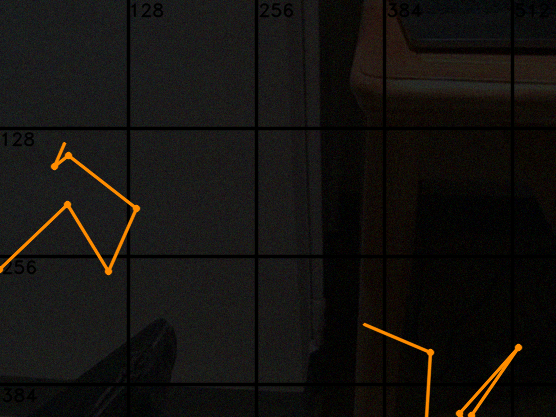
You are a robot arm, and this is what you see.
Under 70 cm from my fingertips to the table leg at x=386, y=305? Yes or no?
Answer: Yes.
